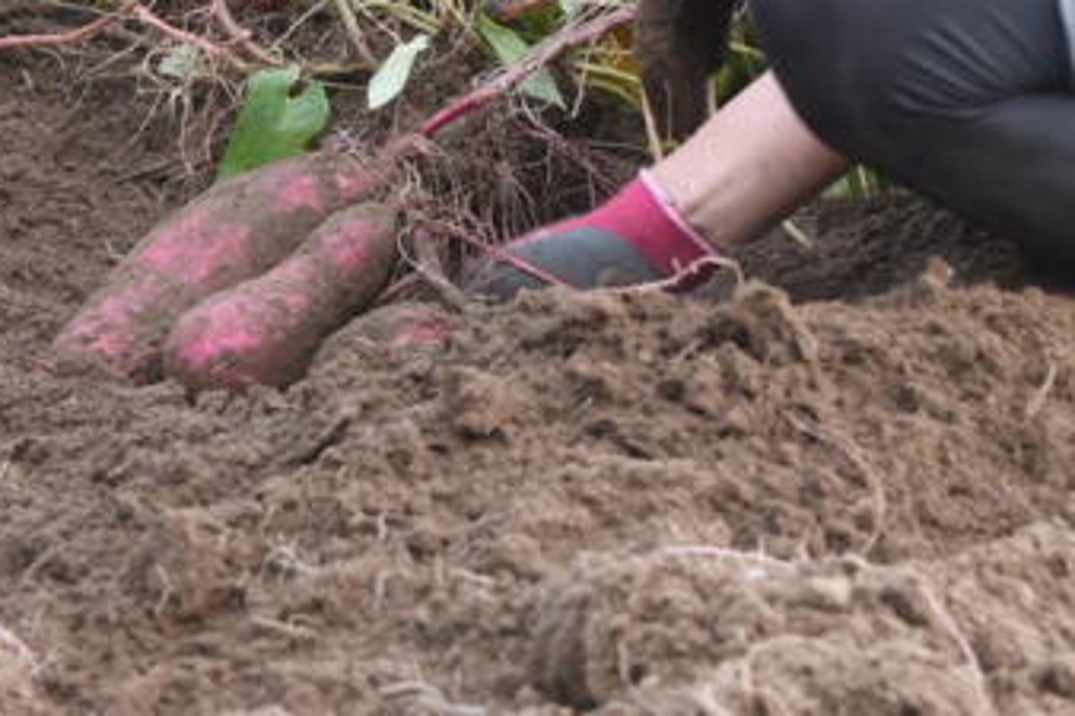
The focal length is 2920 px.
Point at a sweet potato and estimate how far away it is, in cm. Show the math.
Location: (214, 252)
Edge pixels: (55, 348), (386, 160)
Span in pixels = sqrt((386 - 55)^2 + (348 - 160)^2) = 381 px
Real span: about 21.1 cm
Depth = focal length * real span / span in pixels = 2920 * 21.1 / 381 = 161.7 cm
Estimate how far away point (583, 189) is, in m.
1.676
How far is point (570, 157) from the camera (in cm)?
167.7
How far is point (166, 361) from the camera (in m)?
1.530
